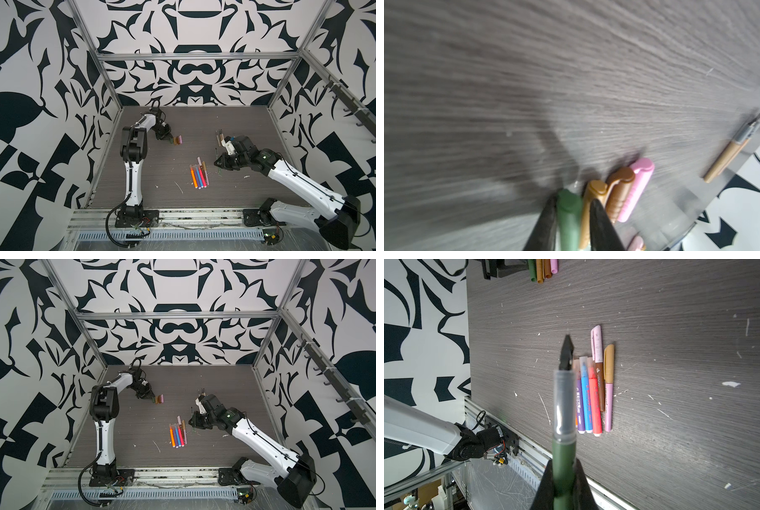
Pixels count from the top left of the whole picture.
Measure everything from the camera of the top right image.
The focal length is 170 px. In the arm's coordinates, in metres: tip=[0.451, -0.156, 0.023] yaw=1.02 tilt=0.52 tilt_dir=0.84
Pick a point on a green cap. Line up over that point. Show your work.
Green cap: pixel (568, 225)
Going straight down, the gripper lands at: (570, 211)
Error right in the image: about -0.004 m
Error up in the image: about -0.003 m
Image right, in the arm's axes = (cos(yaw), sin(yaw)) = (cos(1.02), sin(1.02)) = (0.523, 0.852)
Image up, in the arm's axes = (-sin(yaw), cos(yaw)) = (-0.852, 0.523)
Move = error right * image right + error up * image up = -0.004 * (0.523, 0.852) + (-0.003) * (-0.852, 0.523) = (0.000, -0.005) m
Goal = tip + move = (0.451, -0.156) + (0.000, -0.005) = (0.451, -0.161) m
Length of the move = sqrt(0.000^2 + (-0.005)^2) = 0.005 m
Lined up to begin with (within 0.02 m)? 0.005 < 0.02, so yes
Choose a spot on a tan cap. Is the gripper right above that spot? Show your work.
Tan cap: pixel (596, 190)
Going straight down, the gripper lands at: (570, 211)
Error right in the image: about 0.017 m
Error up in the image: about 0.007 m
Image right, in the arm's axes = (cos(yaw), sin(yaw)) = (cos(1.02), sin(1.02)) = (0.523, 0.852)
Image up, in the arm's axes = (-sin(yaw), cos(yaw)) = (-0.852, 0.523)
Move = error right * image right + error up * image up = 0.017 * (0.523, 0.852) + 0.007 * (-0.852, 0.523) = (0.003, 0.018) m
Goal = tip + move = (0.451, -0.156) + (0.003, 0.018) = (0.454, -0.138) m
Length of the move = sqrt(0.003^2 + 0.018^2) = 0.018 m
Lined up (within 0.02 m)? 0.018 < 0.02, so yes
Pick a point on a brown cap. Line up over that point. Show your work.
Brown cap: pixel (619, 191)
Going straight down, the gripper lands at: (570, 211)
Error right in the image: about 0.037 m
Error up in the image: about -0.008 m (measured parallel to the ground, though from here the point appears above the landing spot)
Image right, in the arm's axes = (cos(yaw), sin(yaw)) = (cos(1.02), sin(1.02)) = (0.523, 0.852)
Image up, in the arm's axes = (-sin(yaw), cos(yaw)) = (-0.852, 0.523)
Move = error right * image right + error up * image up = 0.037 * (0.523, 0.852) + (-0.008) * (-0.852, 0.523) = (0.026, 0.027) m
Goal = tip + move = (0.451, -0.156) + (0.026, 0.027) = (0.477, -0.129) m
Length of the move = sqrt(0.026^2 + 0.027^2) = 0.037 m
Lined up to begin with (within 0.02 m)? 0.037 >= 0.02, so no
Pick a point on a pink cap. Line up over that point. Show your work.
Pink cap: pixel (637, 186)
Going straight down, the gripper lands at: (570, 211)
Error right in the image: about 0.054 m
Error up in the image: about -0.014 m (measured parallel to the ground, though from here the point appears above the landing spot)
Image right, in the arm's axes = (cos(yaw), sin(yaw)) = (cos(1.02), sin(1.02)) = (0.523, 0.852)
Image up, in the arm's axes = (-sin(yaw), cos(yaw)) = (-0.852, 0.523)
Move = error right * image right + error up * image up = 0.054 * (0.523, 0.852) + (-0.014) * (-0.852, 0.523) = (0.040, 0.039) m
Goal = tip + move = (0.451, -0.156) + (0.040, 0.039) = (0.491, -0.117) m
Length of the move = sqrt(0.040^2 + 0.039^2) = 0.056 m
Lined up to begin with (within 0.02 m)? 0.056 >= 0.02, so no
